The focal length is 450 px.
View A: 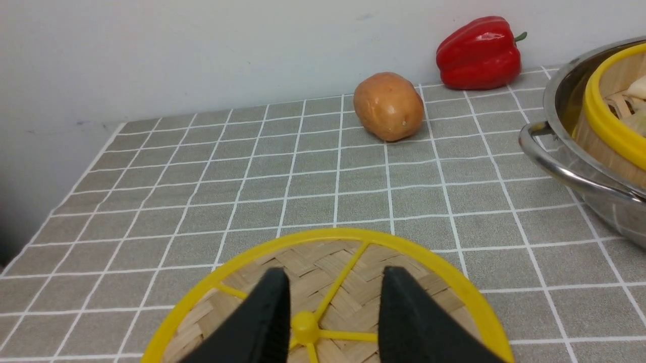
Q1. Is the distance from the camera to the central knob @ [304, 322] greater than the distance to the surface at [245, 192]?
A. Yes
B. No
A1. B

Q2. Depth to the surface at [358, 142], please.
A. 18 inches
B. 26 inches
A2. A

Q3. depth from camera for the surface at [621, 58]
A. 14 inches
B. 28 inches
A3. A

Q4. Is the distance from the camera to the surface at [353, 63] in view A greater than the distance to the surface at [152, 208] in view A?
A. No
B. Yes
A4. B

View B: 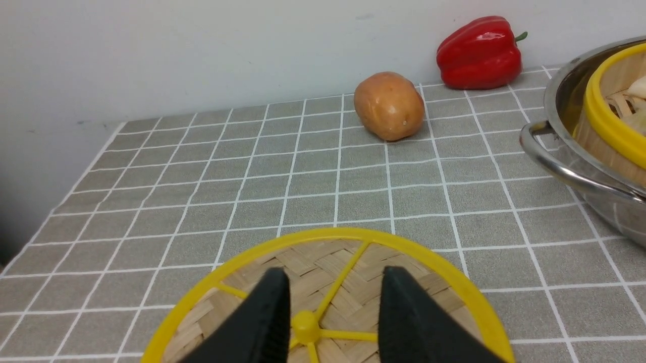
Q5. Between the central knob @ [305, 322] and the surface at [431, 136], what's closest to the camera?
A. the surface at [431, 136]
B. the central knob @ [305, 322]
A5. B

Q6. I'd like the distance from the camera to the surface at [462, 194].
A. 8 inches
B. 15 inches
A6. B

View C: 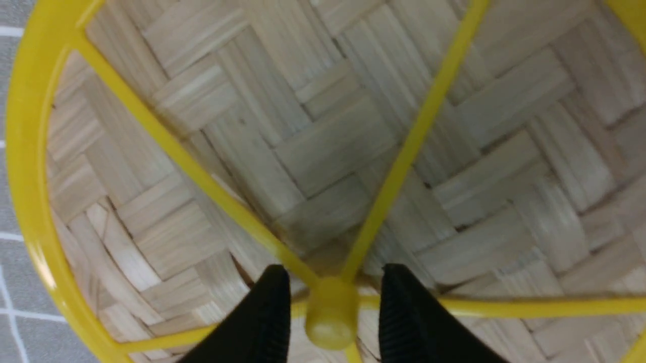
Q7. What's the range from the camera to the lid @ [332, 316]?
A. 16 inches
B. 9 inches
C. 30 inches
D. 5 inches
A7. D

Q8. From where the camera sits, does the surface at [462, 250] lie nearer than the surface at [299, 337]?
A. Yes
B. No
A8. A

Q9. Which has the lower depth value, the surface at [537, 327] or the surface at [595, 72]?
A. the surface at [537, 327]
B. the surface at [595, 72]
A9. B

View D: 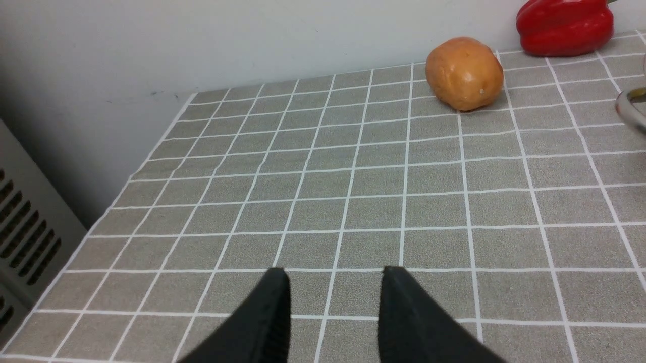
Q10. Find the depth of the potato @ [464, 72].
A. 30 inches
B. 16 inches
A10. B

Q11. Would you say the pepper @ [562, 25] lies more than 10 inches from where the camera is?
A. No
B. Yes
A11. B

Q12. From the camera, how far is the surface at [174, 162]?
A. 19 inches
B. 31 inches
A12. A

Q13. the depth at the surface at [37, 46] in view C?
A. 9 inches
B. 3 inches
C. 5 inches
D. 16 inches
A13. C

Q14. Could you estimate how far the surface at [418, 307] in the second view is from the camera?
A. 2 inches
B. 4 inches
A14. B

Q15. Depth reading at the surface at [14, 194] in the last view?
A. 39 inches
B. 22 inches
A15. B

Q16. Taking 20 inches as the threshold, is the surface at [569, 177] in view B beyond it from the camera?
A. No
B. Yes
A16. A

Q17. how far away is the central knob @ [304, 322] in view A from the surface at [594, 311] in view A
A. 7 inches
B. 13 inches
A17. A

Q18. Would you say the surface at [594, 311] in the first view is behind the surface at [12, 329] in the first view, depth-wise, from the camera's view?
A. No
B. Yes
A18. A

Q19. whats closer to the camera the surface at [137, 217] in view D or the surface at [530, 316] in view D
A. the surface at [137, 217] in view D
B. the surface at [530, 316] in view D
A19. B

